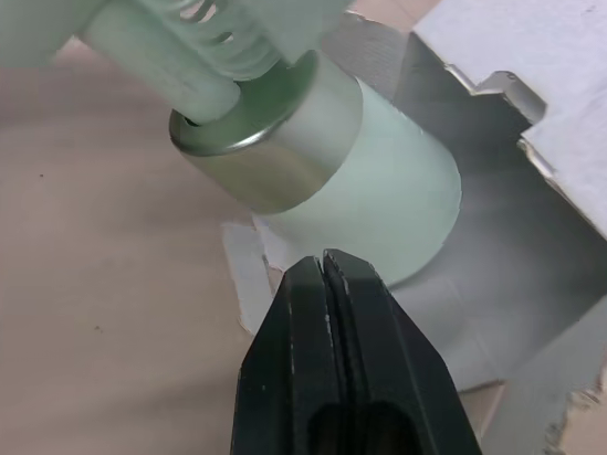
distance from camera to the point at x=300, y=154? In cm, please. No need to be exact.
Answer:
13
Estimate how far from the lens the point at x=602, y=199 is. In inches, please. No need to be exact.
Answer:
5
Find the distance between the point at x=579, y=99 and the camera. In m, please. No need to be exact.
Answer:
0.14
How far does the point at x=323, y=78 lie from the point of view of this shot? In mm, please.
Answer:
123
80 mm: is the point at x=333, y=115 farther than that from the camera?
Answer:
yes
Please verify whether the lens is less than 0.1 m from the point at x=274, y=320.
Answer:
yes
